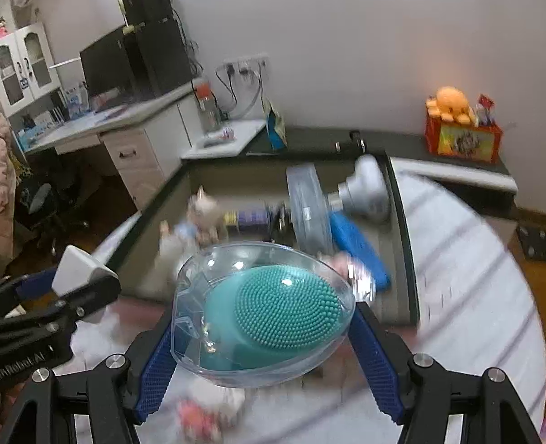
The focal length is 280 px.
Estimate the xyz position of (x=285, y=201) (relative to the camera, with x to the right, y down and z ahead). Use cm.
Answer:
(1.6, -2.6, 35.5)

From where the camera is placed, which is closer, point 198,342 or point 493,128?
point 198,342

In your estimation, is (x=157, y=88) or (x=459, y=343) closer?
(x=459, y=343)

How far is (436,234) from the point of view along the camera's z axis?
0.885 feet

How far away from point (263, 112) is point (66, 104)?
1.75 metres

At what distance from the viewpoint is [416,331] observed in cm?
15.4

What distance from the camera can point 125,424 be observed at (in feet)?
0.15

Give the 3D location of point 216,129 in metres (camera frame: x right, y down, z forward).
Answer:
(-0.290, -0.479, 1.371)

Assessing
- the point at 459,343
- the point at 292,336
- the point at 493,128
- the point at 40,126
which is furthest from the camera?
the point at 40,126

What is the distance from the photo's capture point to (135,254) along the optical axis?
281 millimetres

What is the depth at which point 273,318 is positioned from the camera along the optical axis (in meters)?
0.09

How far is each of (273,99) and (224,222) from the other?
45.45 inches

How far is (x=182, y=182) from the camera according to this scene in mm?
377

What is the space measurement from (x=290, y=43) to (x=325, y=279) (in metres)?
1.29

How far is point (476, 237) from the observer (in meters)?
0.25

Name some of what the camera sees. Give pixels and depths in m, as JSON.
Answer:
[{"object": "teal bristle brush", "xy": [268, 314], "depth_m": 0.090}, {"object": "striped bedcover", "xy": [467, 296], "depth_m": 0.206}, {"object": "dark-rimmed pink box", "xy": [404, 250], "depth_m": 0.209}]

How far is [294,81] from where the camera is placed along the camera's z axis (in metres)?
1.21

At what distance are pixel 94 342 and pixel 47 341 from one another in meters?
0.18
